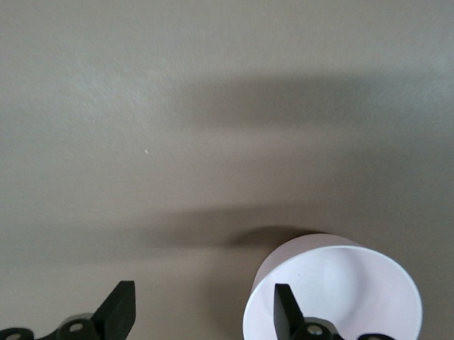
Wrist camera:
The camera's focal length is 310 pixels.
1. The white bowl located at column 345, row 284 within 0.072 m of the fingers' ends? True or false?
False
